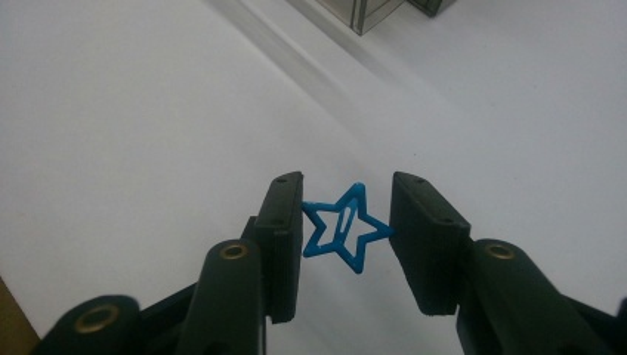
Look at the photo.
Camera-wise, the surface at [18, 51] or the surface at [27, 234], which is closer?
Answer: surface at [27, 234]
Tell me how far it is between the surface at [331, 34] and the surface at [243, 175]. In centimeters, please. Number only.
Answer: 11.4
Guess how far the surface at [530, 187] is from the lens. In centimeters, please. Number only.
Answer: 17.9
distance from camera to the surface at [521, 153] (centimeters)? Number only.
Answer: 18.7
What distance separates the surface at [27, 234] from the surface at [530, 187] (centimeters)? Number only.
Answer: 26.0
